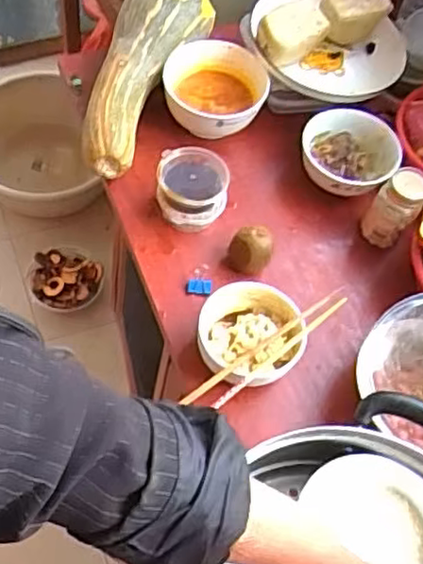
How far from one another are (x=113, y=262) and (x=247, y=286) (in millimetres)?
801

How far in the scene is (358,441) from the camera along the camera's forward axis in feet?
1.853

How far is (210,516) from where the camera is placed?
1.059 ft

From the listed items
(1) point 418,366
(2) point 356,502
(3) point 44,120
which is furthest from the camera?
(3) point 44,120

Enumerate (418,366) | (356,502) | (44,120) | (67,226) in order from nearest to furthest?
(356,502) < (418,366) < (67,226) < (44,120)

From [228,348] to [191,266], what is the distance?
115mm

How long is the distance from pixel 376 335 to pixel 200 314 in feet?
0.582

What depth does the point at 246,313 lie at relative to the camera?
69.3 centimetres

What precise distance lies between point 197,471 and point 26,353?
0.110 meters

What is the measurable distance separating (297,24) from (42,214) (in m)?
0.843

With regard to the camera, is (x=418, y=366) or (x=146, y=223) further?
(x=146, y=223)

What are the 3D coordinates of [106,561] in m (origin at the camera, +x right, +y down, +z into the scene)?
(-0.187, 0.499, 1.127)

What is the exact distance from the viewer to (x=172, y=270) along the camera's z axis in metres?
0.739

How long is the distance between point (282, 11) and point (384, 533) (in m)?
0.572

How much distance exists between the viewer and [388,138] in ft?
2.556

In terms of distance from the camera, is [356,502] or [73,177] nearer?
[356,502]

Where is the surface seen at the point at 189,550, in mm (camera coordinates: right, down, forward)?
(-11, 135, 324)

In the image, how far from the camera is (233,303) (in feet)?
2.264

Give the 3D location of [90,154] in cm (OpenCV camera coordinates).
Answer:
(-13.8, -14.3, 73.9)

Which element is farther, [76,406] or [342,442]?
[342,442]

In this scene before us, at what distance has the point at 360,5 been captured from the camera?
84.4 cm

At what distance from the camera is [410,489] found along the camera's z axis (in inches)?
23.05

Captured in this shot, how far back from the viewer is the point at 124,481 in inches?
11.78
